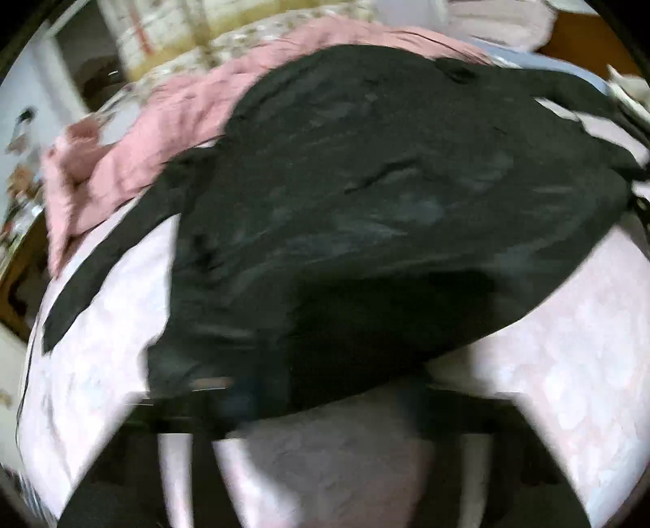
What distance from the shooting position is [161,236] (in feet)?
0.877

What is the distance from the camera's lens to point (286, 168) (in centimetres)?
23.9

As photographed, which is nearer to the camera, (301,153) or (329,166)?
(329,166)

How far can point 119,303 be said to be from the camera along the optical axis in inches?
8.61

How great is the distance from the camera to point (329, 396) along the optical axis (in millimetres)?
106

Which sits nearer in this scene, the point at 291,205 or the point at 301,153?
the point at 291,205

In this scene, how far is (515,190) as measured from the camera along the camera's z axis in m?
0.140

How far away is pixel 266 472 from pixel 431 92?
1.455 ft

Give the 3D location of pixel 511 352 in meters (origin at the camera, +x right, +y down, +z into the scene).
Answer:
(0.093, 0.040, 0.092)

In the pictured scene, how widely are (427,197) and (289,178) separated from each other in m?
0.128

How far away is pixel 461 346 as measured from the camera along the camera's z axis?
0.103 meters

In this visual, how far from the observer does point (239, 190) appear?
0.240 meters

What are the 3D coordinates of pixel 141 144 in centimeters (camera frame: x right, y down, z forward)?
(-42.8, -29.8, 41.2)

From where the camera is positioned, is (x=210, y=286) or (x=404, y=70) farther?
(x=404, y=70)

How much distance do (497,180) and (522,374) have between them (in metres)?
0.146

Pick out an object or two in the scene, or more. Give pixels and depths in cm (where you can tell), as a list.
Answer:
- large black jacket (366, 203): 17.2 cm
- pale pink bedsheet (569, 366)
- crumpled pink garment (163, 134): 42.5 cm

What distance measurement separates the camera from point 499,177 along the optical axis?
154mm

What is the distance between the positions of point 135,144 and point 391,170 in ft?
1.947
